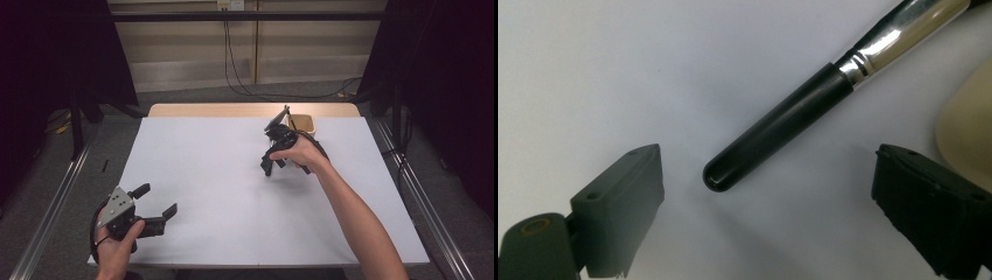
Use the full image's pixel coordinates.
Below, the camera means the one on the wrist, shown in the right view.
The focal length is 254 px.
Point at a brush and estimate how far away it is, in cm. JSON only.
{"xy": [778, 124], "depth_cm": 11.1}
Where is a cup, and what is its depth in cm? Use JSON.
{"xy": [968, 124], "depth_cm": 9.2}
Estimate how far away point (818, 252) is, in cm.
12.7
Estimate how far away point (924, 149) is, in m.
0.114
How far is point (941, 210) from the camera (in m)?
0.064
